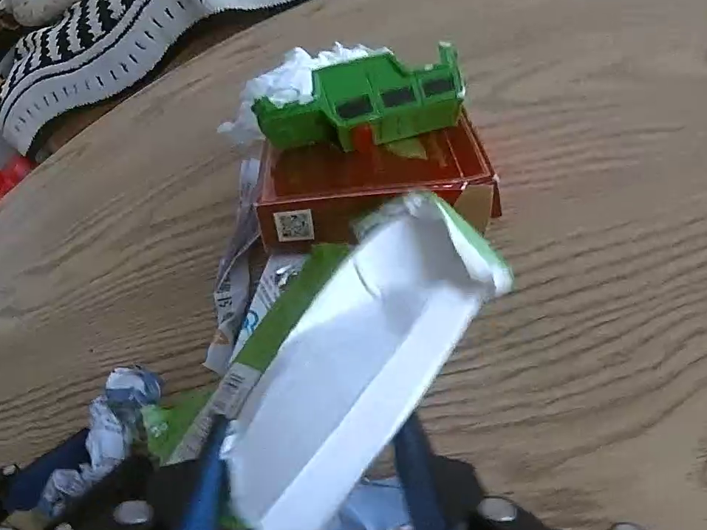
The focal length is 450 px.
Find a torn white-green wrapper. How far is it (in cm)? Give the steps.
Position in the image: (377, 335)
Edge pixels: (276, 353), (391, 438)
Apparent span = √((391 − 276)² + (438 − 353)²) = 143 px
True span ≈ 3.4 cm
Distance from the camera = focal length × true span ÷ apparent span = 450 × 3.4 ÷ 143 = 10.7 cm
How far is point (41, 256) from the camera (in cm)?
33.9
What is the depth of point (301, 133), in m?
0.17
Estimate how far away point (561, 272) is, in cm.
15.1
